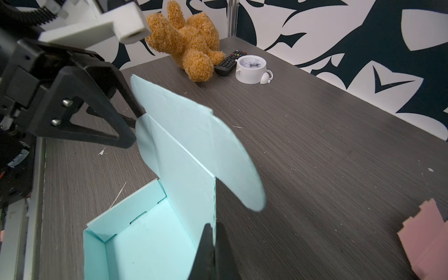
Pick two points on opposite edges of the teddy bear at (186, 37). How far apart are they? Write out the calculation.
True span: about 21.3 cm
Edge pixels: (156, 13), (218, 63)
Apparent span = sqrt((218 - 156)^2 + (63 - 13)^2) = 80 px
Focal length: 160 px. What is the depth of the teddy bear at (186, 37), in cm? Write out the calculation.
Distance = focal length * true span / apparent span = 160 * 21.3 / 80 = 42.6 cm
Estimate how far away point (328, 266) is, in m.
0.203
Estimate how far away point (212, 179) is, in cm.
9.0
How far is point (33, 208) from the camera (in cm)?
25.7
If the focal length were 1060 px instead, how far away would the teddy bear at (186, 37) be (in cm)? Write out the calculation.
Distance = focal length * true span / apparent span = 1060 * 21.3 / 80 = 282.2 cm
